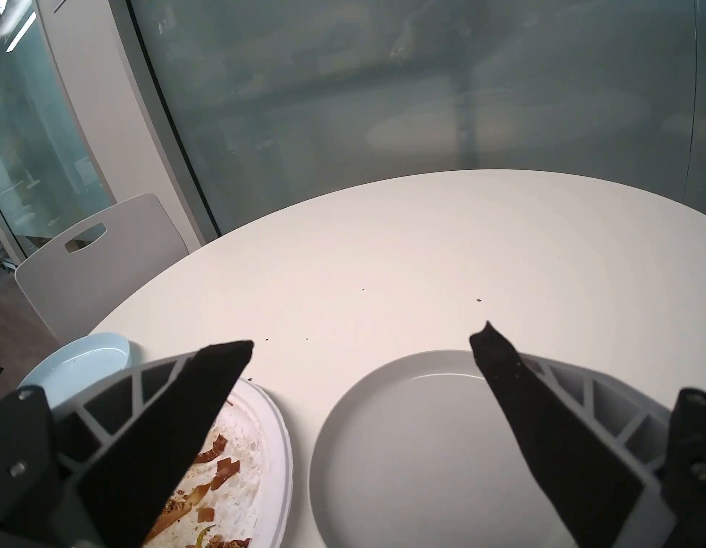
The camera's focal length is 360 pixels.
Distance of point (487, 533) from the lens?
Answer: about 7.7 inches
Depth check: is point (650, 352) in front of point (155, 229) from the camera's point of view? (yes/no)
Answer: yes
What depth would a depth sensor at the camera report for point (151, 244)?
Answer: about 39.9 inches
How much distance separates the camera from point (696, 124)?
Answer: about 20.9 inches
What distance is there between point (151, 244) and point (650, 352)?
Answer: about 44.9 inches
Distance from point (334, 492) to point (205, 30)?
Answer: about 42.0 inches
